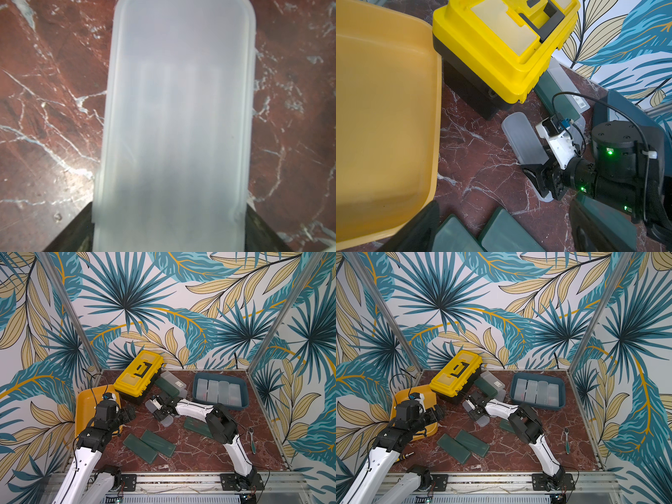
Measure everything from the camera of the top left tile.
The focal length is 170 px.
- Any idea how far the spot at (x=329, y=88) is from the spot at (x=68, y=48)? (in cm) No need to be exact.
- 16 cm
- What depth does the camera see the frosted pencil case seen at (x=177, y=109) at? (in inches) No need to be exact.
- 4 in
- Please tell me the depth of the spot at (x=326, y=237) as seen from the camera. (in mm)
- 104 mm
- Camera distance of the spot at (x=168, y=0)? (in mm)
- 98 mm
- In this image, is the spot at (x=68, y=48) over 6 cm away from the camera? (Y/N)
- Y
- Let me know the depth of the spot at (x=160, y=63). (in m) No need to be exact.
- 0.10 m
